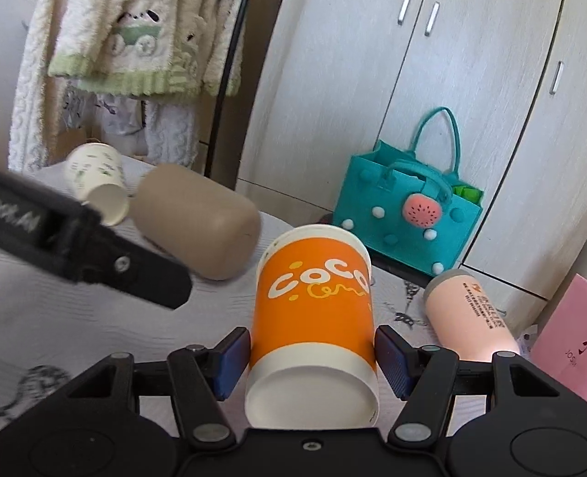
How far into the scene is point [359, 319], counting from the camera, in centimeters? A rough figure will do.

roughly 13 cm

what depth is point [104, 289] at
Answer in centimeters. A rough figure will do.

roughly 24 cm

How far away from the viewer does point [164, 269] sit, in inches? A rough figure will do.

roughly 5 in

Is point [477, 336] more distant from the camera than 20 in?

no

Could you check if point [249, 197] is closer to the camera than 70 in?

yes

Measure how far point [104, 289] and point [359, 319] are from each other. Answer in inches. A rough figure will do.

roughly 8 in

